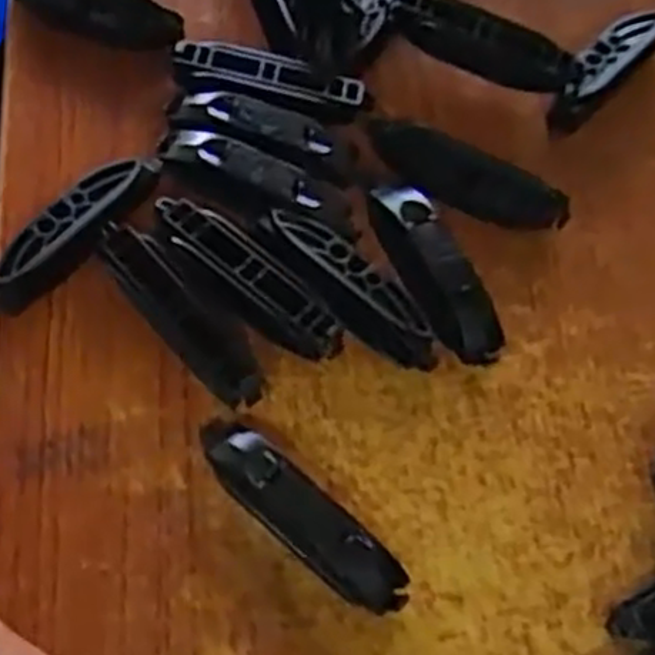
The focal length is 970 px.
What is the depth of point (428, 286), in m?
0.349
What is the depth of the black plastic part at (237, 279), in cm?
35.2
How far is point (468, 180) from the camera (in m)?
0.369
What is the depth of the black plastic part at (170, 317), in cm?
34.4
